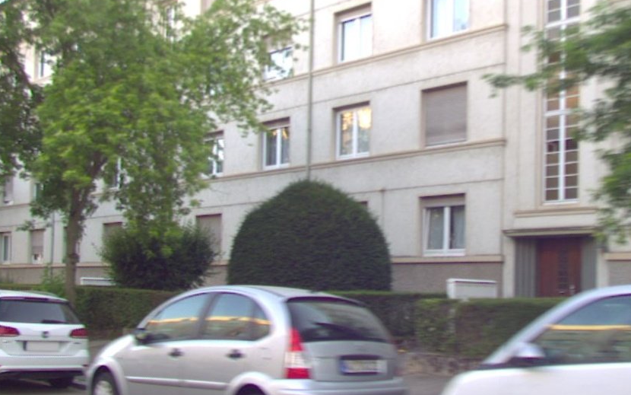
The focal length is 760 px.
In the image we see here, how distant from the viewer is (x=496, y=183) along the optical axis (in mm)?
19901

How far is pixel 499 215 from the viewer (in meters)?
19.7

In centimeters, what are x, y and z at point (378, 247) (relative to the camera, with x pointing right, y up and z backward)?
(152, -116, -1774)

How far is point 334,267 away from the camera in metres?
16.5

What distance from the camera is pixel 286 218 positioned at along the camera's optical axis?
17.0m

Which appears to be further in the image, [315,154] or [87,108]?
[315,154]

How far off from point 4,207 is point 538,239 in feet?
103

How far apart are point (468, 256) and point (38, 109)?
1117cm

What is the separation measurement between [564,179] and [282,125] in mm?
9713

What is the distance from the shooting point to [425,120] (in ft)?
72.2

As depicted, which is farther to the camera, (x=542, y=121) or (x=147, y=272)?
(x=147, y=272)

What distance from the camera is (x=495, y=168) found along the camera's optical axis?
65.4 ft

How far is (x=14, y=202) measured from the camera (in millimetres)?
40361

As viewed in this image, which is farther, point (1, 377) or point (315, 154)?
point (315, 154)

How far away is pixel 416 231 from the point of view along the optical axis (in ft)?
70.9

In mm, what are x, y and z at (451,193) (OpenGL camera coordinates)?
(3771, 98, -20831)

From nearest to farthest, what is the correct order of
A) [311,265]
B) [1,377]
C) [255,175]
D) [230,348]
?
[230,348]
[1,377]
[311,265]
[255,175]

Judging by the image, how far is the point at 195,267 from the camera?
23.3m

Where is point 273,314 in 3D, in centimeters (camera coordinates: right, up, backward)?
(-36, -98, -651)

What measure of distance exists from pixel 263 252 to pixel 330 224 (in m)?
1.60

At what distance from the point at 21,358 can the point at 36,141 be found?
8931mm

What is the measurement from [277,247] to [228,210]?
11.4 meters

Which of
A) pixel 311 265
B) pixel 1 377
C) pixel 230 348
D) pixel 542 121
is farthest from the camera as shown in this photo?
pixel 542 121
